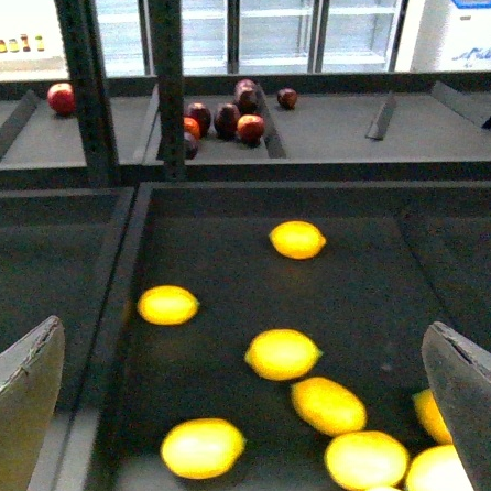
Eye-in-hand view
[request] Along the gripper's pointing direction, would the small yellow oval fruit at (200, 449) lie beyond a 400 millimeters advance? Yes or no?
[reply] no
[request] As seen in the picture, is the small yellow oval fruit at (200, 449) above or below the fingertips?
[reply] The small yellow oval fruit at (200, 449) appears below the fingertips in the picture.
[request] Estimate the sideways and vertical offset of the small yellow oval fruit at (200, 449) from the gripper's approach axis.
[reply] Move the gripper 15 millimeters left and 337 millimeters down.
